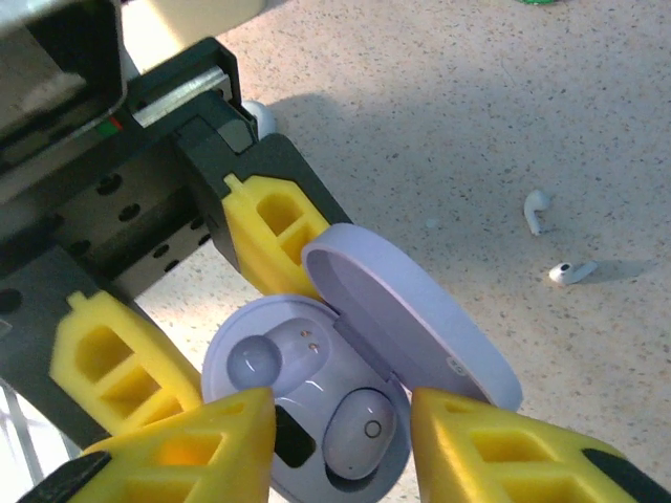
A curtain is raised over the photo from its bottom edge. Which of the white stemmed earbud located at (537,201) or the hinged lid gets covered first?
Answer:
the hinged lid
If the white stemmed earbud located at (537,201) were moved to exactly where the hinged lid is, would it look bigger in the photo?
Answer:
yes
Consider two claims. First: the white stemmed earbud located at (537,201) is farther from the lens than the hinged lid. Second: the hinged lid is farther from the lens than the white stemmed earbud located at (537,201). Which one is correct, the first claim or the second claim?
Answer:
the first claim
If you slide a card upward over the picture from the bottom, which of the hinged lid or the white stemmed earbud located at (537,201) disappears sooner?
Answer:
the hinged lid
Bucketing x into two bins where bin 0 is the left half, which does the white stemmed earbud located at (537,201) fall in, column 1 or column 0?
Answer:
column 1
Gust hitting the white stemmed earbud located at (537,201) on its centre-facing side: would it move left or right in the photo?
Answer:
right
